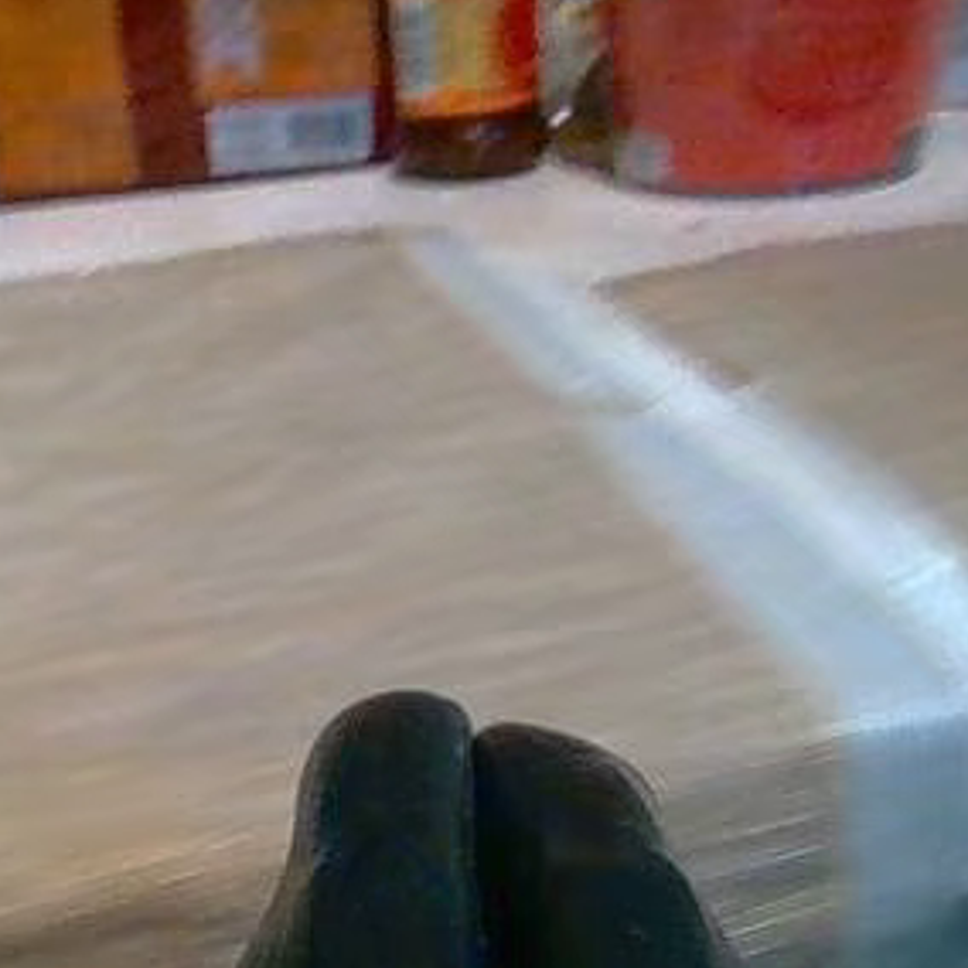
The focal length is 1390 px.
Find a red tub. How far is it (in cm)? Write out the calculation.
Position in the image: (775, 22)
Edges: (612, 65), (954, 23)
Apparent size = sqrt((954 - 612)^2 + (65 - 23)^2) = 345 px
Real size: about 10.8 cm
Distance = focal length * real size / apparent size = 1390 * 10.8 / 345 = 43.5 cm
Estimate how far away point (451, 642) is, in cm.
22.6
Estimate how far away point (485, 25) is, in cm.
50.2
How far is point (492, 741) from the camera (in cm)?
9.5
